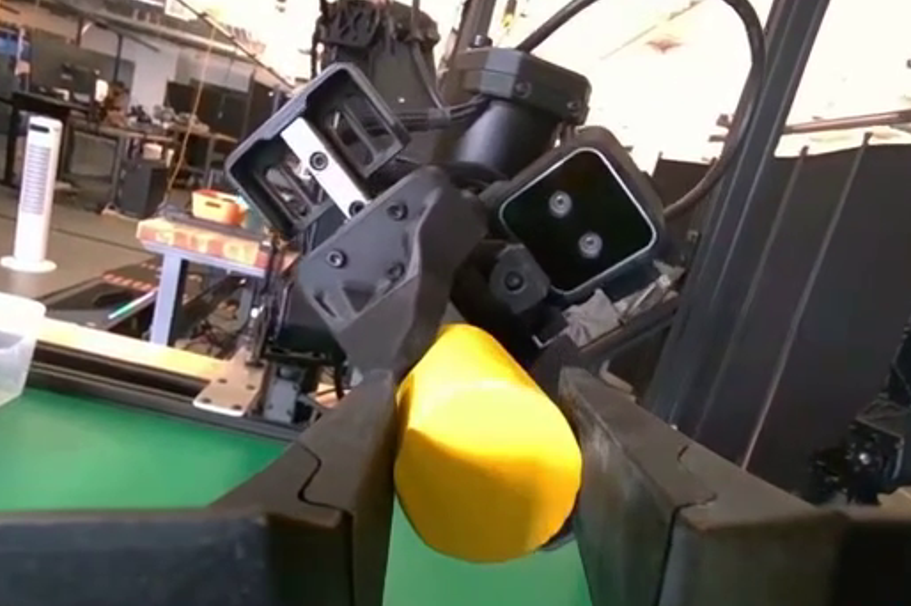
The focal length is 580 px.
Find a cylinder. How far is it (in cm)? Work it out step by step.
Pixel: (484, 442)
Endpoints: (407, 518), (542, 392)
Size in pixels = √((542 − 407)² + (518 − 392)²) = 185 px
Real size ≈ 2.8 cm
Distance = focal length × real size ÷ size in pixels = 580 × 2.8 ÷ 185 = 8.8 cm
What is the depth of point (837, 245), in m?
2.378
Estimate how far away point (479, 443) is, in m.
0.084
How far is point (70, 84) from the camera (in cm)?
428.6
